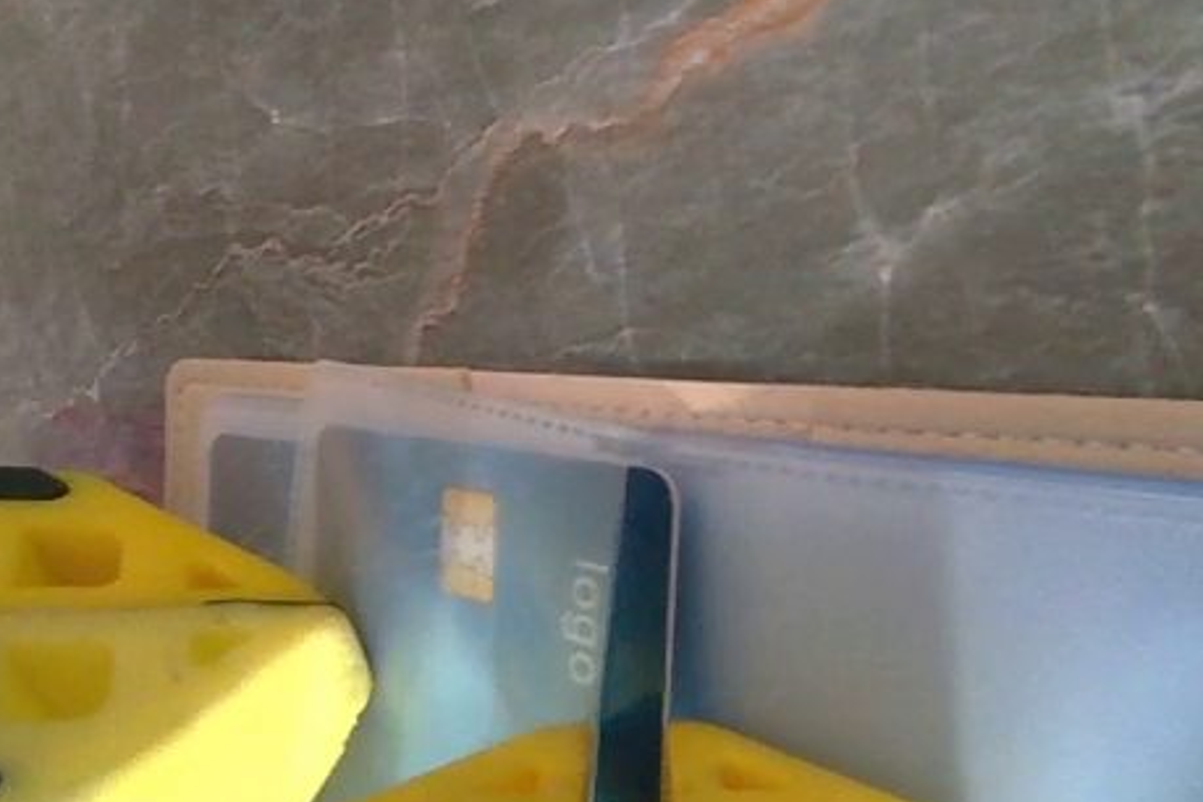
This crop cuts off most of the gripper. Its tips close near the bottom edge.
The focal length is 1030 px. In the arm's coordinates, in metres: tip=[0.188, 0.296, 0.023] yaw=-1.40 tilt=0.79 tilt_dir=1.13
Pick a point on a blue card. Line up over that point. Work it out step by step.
Blue card: pixel (478, 580)
Going straight down, the gripper lands at: (633, 775)
Error right in the image: about -0.020 m
Error up in the image: about 0.016 m
Image right, in the arm's axes = (cos(yaw), sin(yaw)) = (cos(-1.40), sin(-1.40)) = (0.170, -0.985)
Image up, in the arm's axes = (-sin(yaw), cos(yaw)) = (0.985, 0.170)
Move = error right * image right + error up * image up = -0.020 * (0.170, -0.985) + 0.016 * (0.985, 0.170) = (0.012, 0.022) m
New position = tip + move = (0.188, 0.296) + (0.012, 0.022) = (0.200, 0.318) m
Distance to move = sqrt(0.012^2 + 0.022^2) = 0.025 m
Lined up before the move (within 0.02 m)? 0.025 >= 0.02, so no
